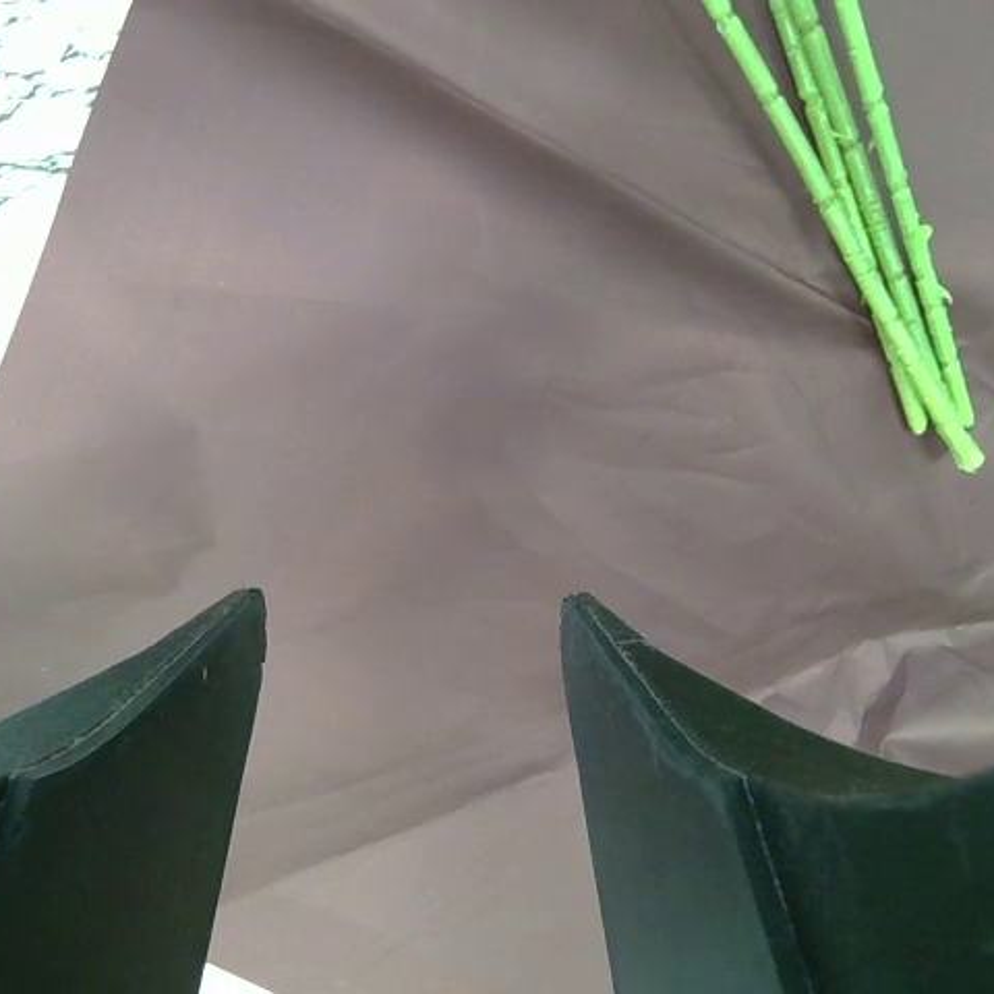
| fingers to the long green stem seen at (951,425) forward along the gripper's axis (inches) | 3 |
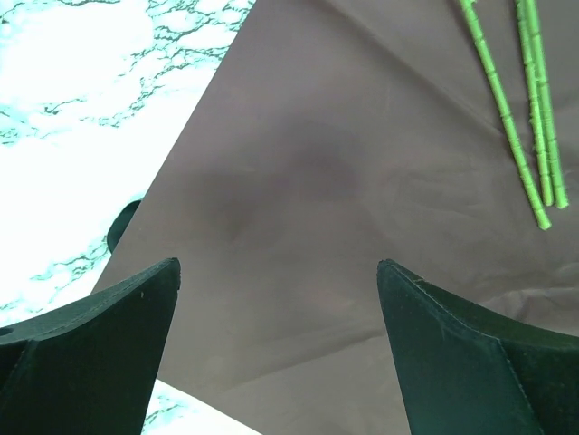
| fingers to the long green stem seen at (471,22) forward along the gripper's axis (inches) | 6 |
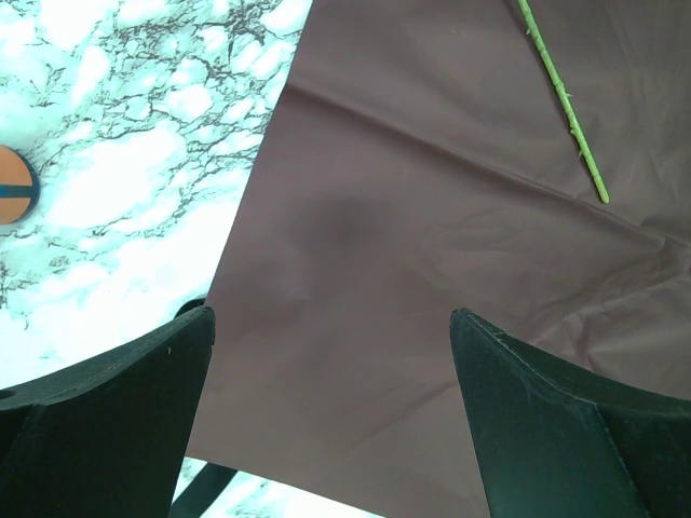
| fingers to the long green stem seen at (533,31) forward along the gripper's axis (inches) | 10 |
